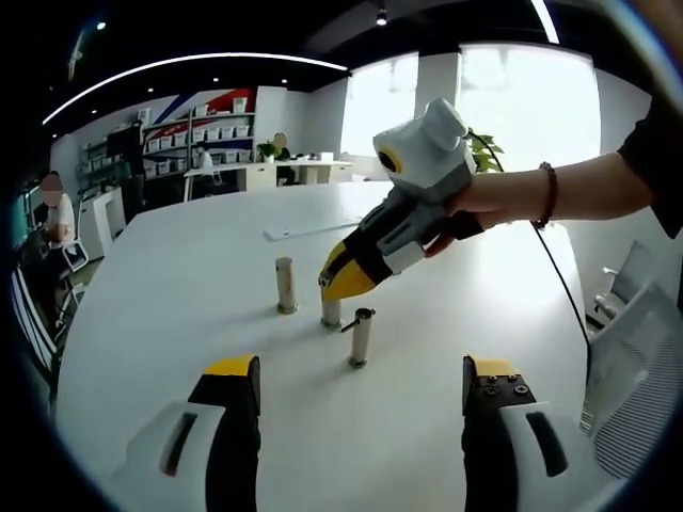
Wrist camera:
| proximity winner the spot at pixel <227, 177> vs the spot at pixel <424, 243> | spot at pixel <424, 243> |
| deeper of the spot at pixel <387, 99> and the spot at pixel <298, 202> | spot at pixel <387, 99> |
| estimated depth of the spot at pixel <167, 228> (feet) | 1.5 |
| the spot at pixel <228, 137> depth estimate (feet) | 12.5 |
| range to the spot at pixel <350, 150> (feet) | 12.9 |
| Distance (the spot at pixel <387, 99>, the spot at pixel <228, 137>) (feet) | 11.1 |
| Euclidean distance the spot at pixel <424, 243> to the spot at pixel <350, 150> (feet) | 14.1 |
